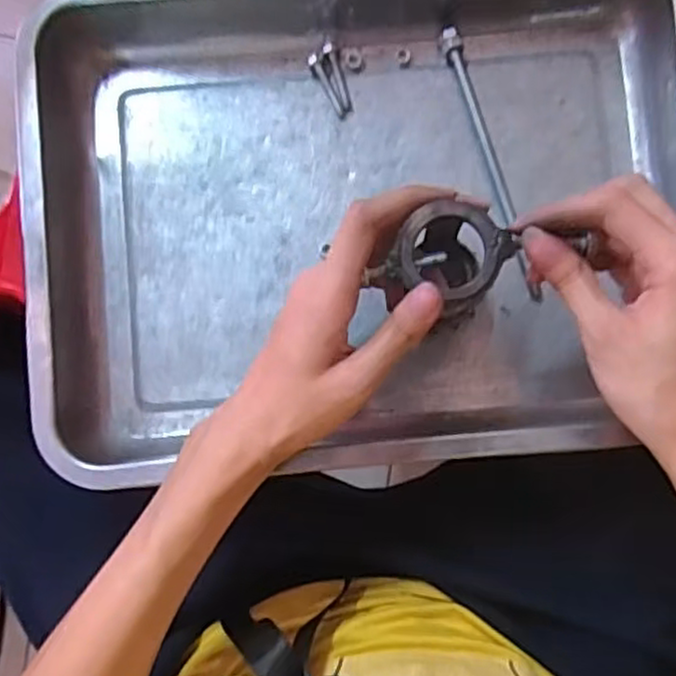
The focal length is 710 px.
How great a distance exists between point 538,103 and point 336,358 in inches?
9.20

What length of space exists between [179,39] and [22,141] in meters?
0.116

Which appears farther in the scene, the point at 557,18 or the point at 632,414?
the point at 557,18

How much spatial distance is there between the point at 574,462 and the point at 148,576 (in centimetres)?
27.6

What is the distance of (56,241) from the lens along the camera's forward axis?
0.425 metres

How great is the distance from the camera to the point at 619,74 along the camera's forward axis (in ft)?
1.483

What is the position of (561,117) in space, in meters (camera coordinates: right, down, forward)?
(0.142, -0.138, 0.453)

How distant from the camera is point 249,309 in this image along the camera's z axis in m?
0.448

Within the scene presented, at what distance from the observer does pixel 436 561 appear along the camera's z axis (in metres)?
0.457

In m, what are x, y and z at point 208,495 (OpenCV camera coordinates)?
(-0.063, 0.077, 0.340)

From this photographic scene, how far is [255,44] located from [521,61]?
170 millimetres

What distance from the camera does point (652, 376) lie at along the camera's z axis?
30.8 cm

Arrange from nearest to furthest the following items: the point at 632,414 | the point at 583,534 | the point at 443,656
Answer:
1. the point at 632,414
2. the point at 443,656
3. the point at 583,534

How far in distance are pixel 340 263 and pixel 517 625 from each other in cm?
27.9

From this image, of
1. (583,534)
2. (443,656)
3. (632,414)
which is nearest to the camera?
(632,414)

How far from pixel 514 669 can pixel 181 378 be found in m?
0.270

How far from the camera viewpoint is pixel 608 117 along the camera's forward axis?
448mm

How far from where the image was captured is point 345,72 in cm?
46.4

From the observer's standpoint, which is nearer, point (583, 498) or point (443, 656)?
point (443, 656)

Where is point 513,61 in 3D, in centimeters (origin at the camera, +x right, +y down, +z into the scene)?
(11.2, -17.4, 45.9)

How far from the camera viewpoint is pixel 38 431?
39.8 centimetres

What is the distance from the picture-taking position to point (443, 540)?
456 mm
